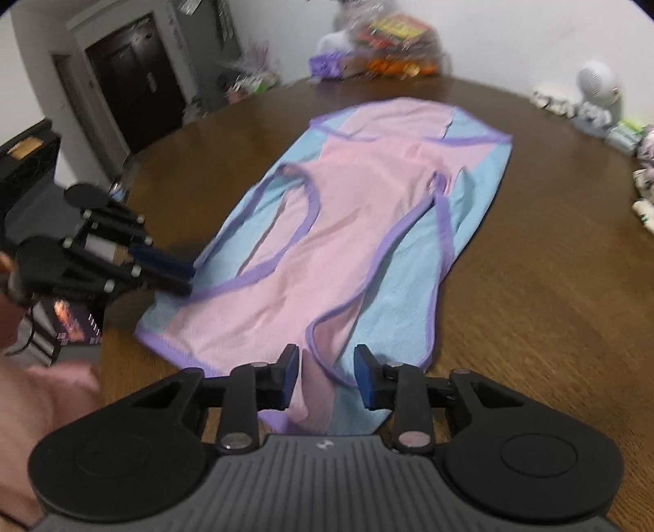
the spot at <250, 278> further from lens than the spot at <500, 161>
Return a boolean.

false

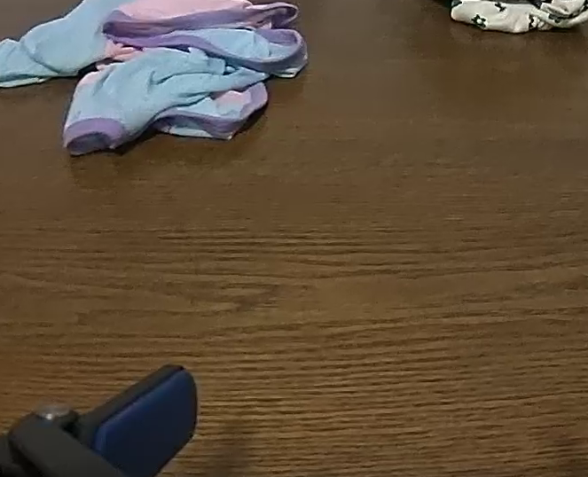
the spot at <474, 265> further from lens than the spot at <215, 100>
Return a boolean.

false

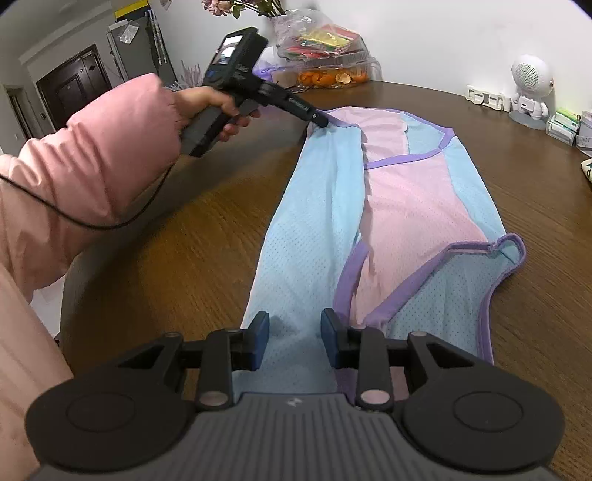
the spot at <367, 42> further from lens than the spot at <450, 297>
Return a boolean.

true

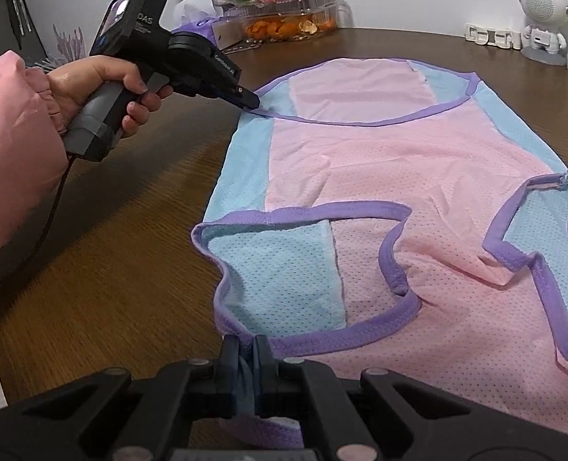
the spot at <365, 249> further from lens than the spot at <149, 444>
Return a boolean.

true

